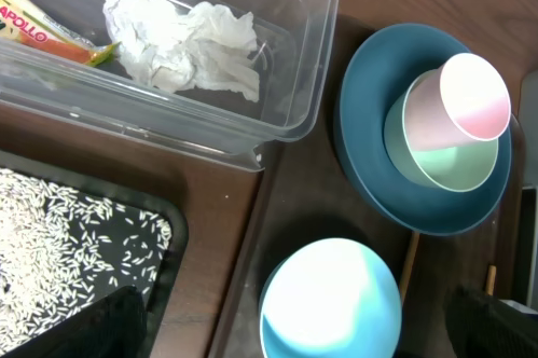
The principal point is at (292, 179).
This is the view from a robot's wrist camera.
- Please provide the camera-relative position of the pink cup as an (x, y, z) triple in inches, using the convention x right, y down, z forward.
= (5.7, -2.7, 12.0)
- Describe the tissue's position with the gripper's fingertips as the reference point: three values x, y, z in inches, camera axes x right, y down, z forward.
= (-3.2, -5.2, 6.7)
